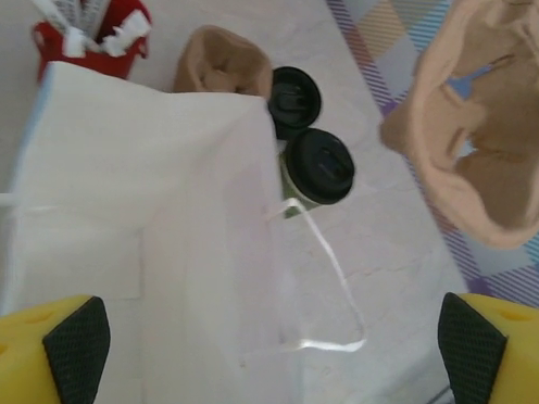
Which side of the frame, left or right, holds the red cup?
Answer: Left.
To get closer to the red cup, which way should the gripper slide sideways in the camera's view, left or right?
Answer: Left.
